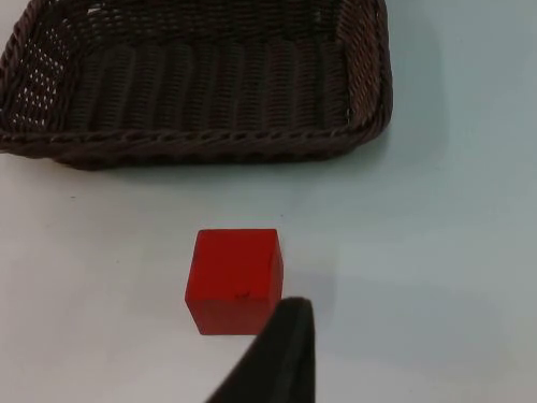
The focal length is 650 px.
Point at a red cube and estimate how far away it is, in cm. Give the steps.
Location: (237, 268)
Edges: (234, 230), (234, 334)
Size in pixels = 334 - 230 = 104 px
True size ≈ 6.5 cm
Depth = focal length * true size / size in pixels = 650 * 6.5 / 104 = 40.6 cm
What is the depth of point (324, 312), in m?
0.418
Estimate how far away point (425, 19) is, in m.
0.600
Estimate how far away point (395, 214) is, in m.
0.463
